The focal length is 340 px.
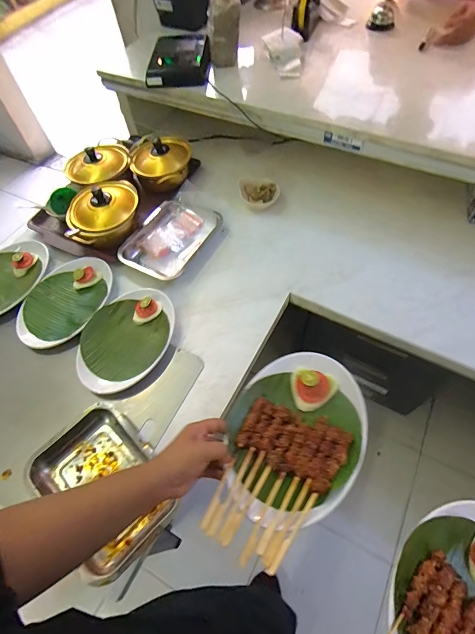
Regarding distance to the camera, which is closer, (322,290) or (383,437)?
(322,290)

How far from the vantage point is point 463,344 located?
73.7cm

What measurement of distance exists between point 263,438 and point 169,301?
0.41m

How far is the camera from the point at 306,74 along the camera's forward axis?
3.649 ft

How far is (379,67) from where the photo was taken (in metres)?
1.06

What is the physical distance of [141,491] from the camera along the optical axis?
41.3cm

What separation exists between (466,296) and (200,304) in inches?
23.58

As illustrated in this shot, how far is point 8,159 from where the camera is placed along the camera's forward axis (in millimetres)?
2190

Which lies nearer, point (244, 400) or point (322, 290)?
point (244, 400)

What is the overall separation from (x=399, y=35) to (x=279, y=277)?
81.7 centimetres

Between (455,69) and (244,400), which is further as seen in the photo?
(455,69)

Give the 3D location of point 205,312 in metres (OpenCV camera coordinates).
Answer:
(-0.076, -0.010, 0.805)

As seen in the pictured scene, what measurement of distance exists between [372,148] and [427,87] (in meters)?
0.40

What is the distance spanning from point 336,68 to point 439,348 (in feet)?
3.04

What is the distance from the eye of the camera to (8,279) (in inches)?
34.32

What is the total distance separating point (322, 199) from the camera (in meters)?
0.95

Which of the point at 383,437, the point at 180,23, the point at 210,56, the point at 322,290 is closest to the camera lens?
the point at 322,290

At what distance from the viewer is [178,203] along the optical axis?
3.066 ft

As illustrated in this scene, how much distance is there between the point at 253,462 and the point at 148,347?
1.231 ft

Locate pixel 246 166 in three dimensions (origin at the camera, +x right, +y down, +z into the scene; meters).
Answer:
(0.029, -0.485, 1.108)

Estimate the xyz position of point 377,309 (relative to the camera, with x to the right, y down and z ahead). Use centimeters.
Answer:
(32.3, -1.7, 79.2)

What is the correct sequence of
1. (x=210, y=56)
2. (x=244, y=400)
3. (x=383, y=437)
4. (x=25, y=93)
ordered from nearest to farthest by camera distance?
1. (x=244, y=400)
2. (x=210, y=56)
3. (x=383, y=437)
4. (x=25, y=93)

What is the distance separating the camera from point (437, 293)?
2.570 feet
